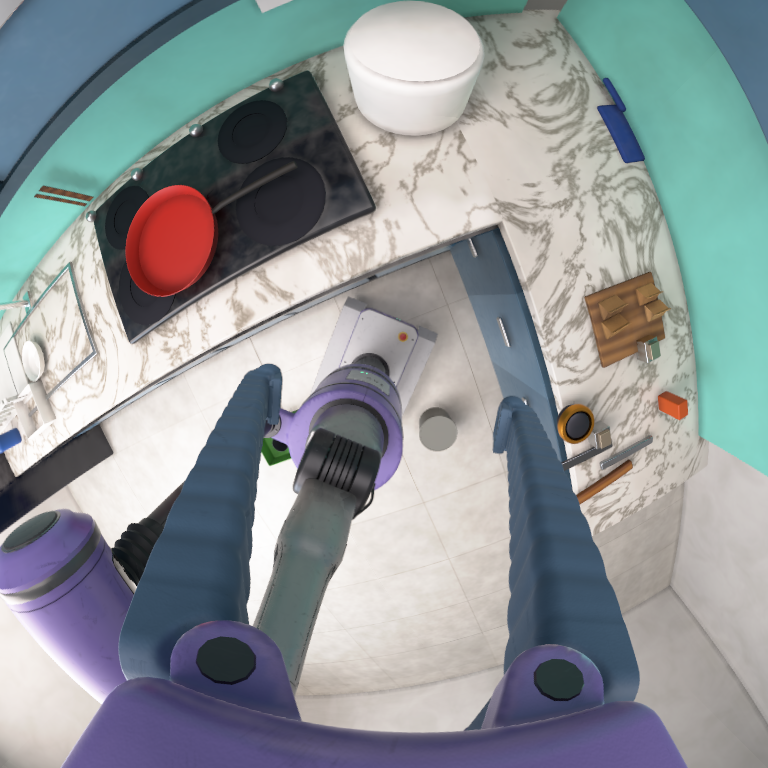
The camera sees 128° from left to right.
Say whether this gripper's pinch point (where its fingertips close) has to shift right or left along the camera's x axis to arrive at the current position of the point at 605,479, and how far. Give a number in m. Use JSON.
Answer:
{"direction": "right", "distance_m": 0.767}

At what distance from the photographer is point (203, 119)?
2.506 ft

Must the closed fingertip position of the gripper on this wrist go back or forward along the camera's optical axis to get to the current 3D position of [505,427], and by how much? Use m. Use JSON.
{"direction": "back", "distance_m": 0.042}

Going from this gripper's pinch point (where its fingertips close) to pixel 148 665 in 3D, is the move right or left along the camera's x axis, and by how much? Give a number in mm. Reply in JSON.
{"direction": "left", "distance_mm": 44}

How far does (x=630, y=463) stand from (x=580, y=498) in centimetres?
22.6

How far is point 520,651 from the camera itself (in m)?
0.061

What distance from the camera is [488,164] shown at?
2.606 ft

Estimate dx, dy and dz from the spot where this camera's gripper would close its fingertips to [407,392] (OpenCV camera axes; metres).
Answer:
(0.118, 0.025, 1.487)

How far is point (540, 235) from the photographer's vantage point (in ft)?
2.750

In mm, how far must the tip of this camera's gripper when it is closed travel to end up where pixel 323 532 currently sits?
268

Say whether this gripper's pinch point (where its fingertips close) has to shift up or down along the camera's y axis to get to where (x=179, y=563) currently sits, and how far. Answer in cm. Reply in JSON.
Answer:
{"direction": "down", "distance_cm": 2.0}

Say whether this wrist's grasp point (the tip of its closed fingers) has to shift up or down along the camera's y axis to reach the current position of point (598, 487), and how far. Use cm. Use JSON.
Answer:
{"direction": "down", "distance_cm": 34.1}

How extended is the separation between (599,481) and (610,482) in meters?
0.047

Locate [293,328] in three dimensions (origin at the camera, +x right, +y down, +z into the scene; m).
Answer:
(-0.505, -0.310, 1.856)

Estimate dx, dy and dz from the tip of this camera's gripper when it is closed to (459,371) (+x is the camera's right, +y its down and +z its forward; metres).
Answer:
(0.416, -0.089, 1.583)

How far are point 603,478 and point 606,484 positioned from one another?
26 millimetres

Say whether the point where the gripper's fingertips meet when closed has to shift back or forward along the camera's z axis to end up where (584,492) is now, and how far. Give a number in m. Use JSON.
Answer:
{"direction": "forward", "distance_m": 0.708}

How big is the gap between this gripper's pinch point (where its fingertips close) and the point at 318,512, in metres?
0.275

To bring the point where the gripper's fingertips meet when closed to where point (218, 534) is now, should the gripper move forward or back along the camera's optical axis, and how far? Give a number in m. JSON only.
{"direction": "back", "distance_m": 0.229}

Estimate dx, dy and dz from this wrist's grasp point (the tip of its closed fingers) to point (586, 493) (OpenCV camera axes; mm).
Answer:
(695, 360, 703)
